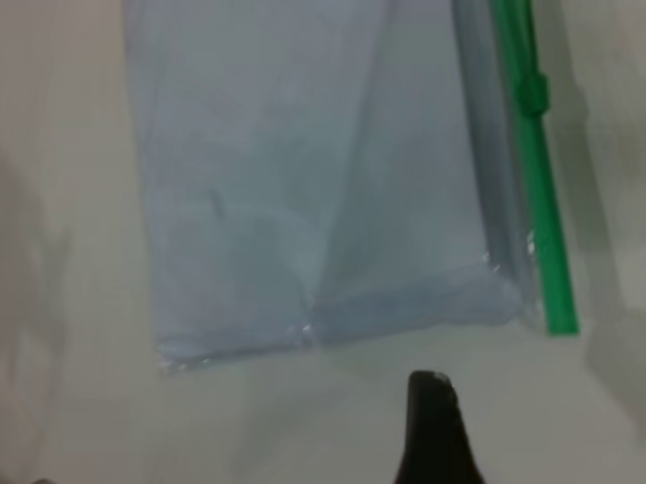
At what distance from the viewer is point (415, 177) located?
0.24 metres

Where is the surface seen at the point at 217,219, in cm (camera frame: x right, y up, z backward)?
(-5.1, 1.4, -31.2)

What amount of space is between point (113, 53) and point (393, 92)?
0.21 meters

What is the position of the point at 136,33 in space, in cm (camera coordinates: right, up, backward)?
(-10.3, 12.2, -35.2)

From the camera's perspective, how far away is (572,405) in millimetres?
200

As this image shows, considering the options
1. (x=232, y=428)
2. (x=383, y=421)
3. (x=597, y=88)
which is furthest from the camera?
(x=232, y=428)

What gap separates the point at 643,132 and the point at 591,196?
2.3cm

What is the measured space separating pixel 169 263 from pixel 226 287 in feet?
0.16

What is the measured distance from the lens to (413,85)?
23.7 centimetres

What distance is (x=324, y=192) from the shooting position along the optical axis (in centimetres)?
26.7

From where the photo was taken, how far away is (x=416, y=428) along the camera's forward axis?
10.1 cm

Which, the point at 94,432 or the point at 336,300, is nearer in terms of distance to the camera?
the point at 336,300

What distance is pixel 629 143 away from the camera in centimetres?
18.7

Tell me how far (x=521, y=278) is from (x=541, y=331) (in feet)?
0.06

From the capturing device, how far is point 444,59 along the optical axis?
228 millimetres

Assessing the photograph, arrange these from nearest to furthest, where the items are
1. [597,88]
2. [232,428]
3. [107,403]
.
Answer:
[597,88] < [232,428] < [107,403]

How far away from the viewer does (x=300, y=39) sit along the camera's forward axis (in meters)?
0.27

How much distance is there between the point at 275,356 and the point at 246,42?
15.1 cm

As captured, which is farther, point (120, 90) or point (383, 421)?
point (120, 90)

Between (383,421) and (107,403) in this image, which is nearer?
(383,421)

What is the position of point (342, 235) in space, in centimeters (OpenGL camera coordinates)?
(1.1, 0.5, -26.2)

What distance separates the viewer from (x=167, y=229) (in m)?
0.34

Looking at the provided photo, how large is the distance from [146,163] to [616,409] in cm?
26.6
